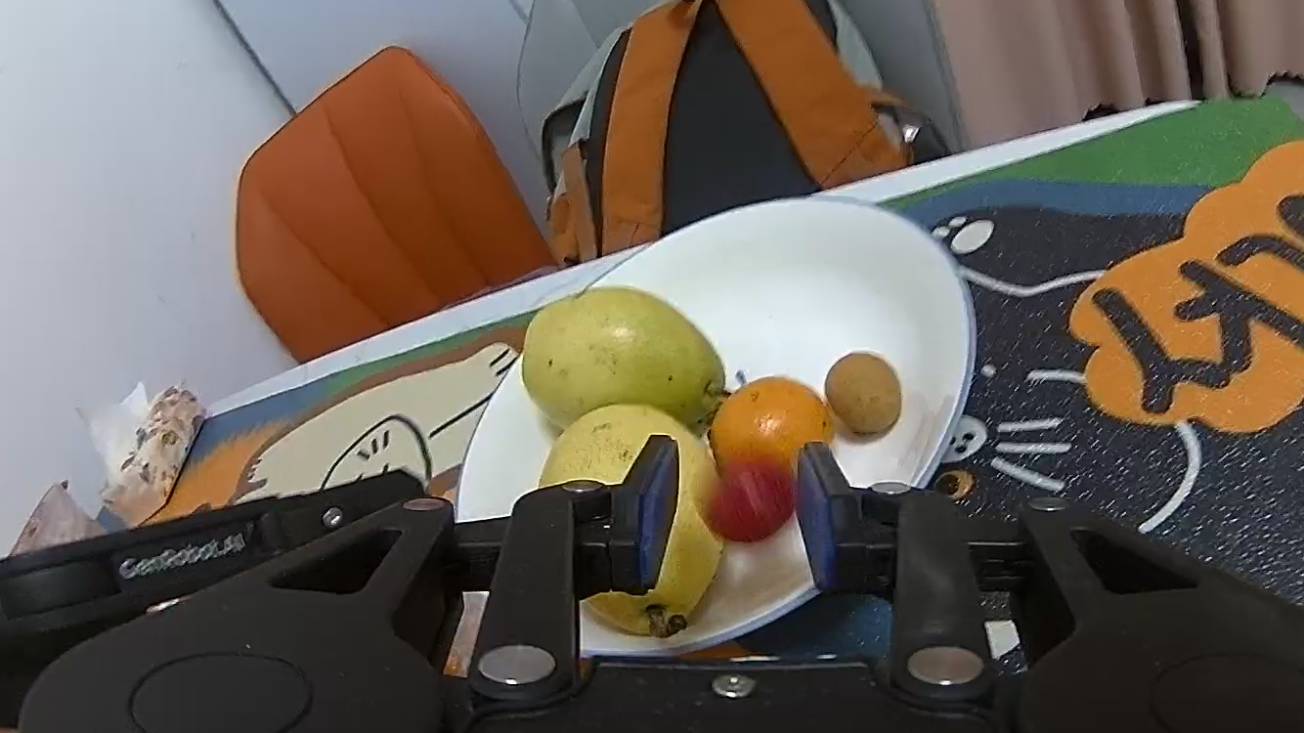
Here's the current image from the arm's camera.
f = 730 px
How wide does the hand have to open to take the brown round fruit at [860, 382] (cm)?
2.4 cm, roughly.
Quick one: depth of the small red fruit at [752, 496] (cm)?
Depth: 20.9 cm.
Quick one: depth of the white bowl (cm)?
Looks like 30.5 cm.
